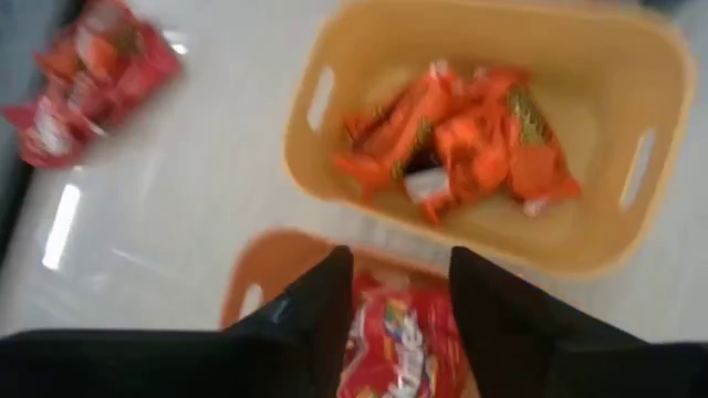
For the point at (191, 22) and the yellow tray seen at (321, 176), whose distance to the camera is larger? The point at (191, 22) is farther.
is the orange tray seen at (264, 287) closer than 30 centimetres to the camera
Write 1 for yes and 0 for no. 1
Checking: how far is the point at (6, 212) from my camera right now? Roughly 32 centimetres from the viewpoint.
From where the camera sits, does the point at (336, 297) lie nearer than the point at (215, 114)? Write 1 for yes and 0 for no. 1
How far does the point at (486, 313) lie from the point of view of this shot? Estimated at 8 centimetres.
Estimate the camera's range to the point at (321, 275). Its depth is about 8 centimetres.
In this picture, how far from the camera is the point at (278, 32)? Roughly 26 centimetres from the viewpoint.
What's the distance between the yellow tray seen at (321, 176) and the point at (215, 114)? Approximately 14 centimetres.
